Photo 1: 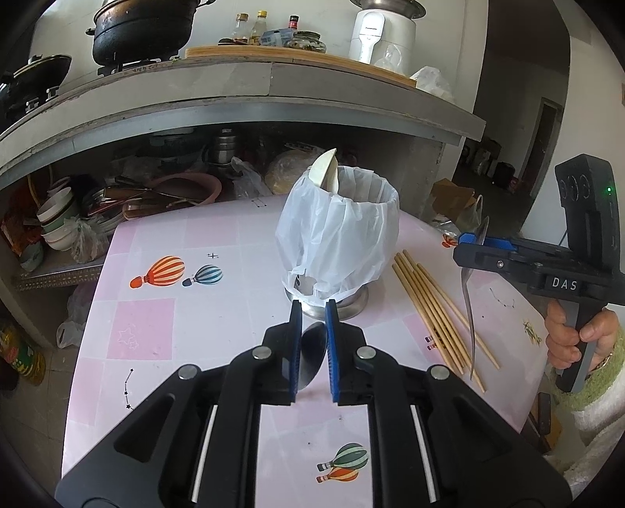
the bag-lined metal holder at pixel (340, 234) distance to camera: 0.21 metres
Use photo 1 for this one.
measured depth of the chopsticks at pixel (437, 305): 0.33 metres
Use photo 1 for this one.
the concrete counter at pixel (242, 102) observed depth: 0.30 metres
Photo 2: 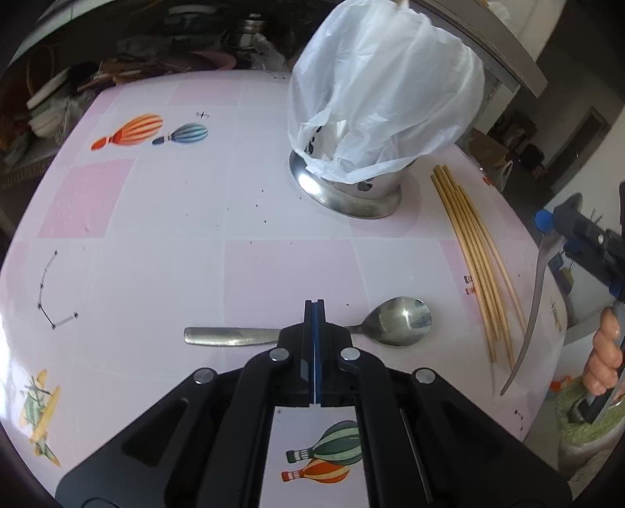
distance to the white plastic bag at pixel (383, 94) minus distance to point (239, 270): -0.05 metres
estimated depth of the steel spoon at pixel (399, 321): 0.15 metres
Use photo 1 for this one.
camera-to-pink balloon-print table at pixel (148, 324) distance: 0.25 metres
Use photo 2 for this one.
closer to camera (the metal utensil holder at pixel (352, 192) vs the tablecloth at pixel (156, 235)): The tablecloth
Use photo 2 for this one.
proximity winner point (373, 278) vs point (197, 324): Point (197, 324)
